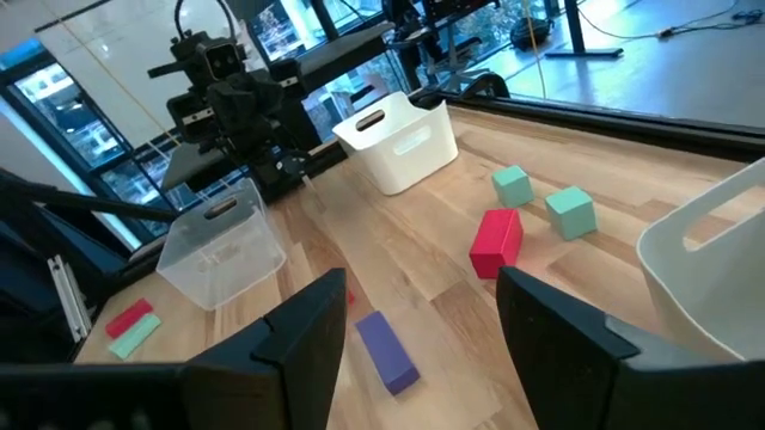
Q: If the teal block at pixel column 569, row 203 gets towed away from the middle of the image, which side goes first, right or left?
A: Right.
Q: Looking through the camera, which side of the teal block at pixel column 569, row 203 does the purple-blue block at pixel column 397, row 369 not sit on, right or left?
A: Right.
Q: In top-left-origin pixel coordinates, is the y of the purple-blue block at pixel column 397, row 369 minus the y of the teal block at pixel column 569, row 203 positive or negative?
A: Positive.
